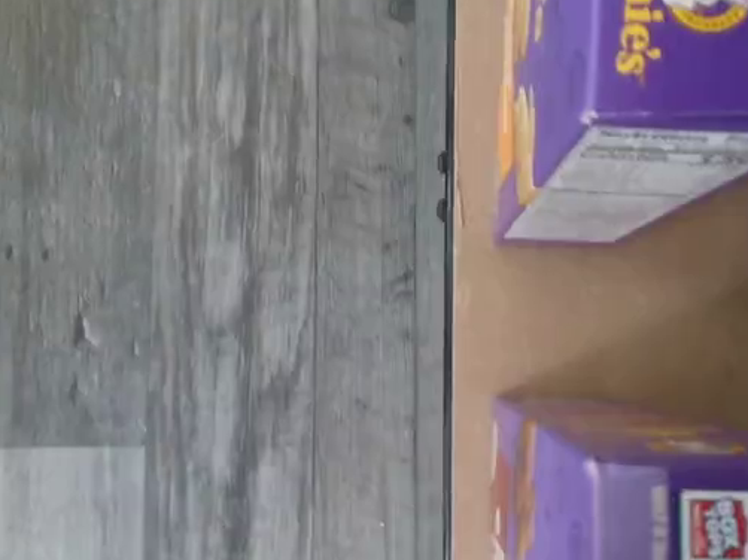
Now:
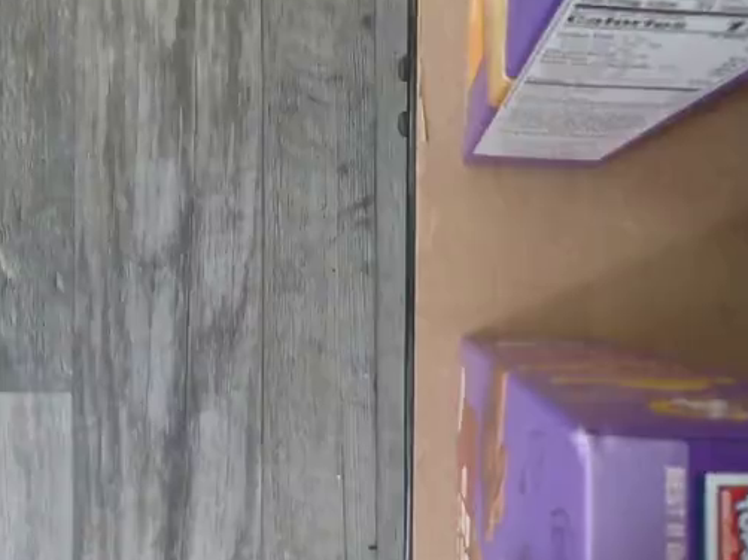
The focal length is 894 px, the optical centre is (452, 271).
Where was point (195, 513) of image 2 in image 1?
[253, 558]
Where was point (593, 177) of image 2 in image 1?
[608, 257]
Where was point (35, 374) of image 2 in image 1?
[113, 431]
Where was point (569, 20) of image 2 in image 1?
[582, 155]
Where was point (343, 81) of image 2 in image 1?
[387, 171]
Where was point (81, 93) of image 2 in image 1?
[159, 183]
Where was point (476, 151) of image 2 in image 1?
[506, 235]
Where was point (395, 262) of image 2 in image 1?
[432, 330]
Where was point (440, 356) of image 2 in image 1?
[474, 414]
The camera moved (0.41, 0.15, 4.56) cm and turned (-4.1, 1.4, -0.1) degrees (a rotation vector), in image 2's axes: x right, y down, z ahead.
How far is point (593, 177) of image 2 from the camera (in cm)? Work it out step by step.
In image 1: (608, 257)
Lens distortion: small
Without the rotation = (608, 257) rotated by (4.1, -1.4, 0.1) degrees = (586, 193)
Parallax in y = 193 - 177 = 16 px
Pixels from centre = 193 - 271 = -78 px
Depth = (focal length · move down - pixels from centre · move ahead) / parallax = (894 · 0.15 - (-78) · 4.56) / 16 = (134.1 - (-355.68)) / 16 = 489.78 / 16 = 30.6 cm
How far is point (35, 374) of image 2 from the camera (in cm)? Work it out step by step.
In image 1: (113, 431)
Lens distortion: small
Without the rotation = (113, 431) rotated by (4.1, -1.4, 0.1) degrees = (91, 366)
Parallax in x = 91 - 35 = 56 px
Pixels from centre = 91 - 452 = -361 px
Depth = (focal length · move right - pixels from centre · move ahead) / parallax = (894 · 0.41 - (-361) · 4.56) / 56 = (366.54 - (-1646.16)) / 56 = 2012.7 / 56 = 35.9 cm
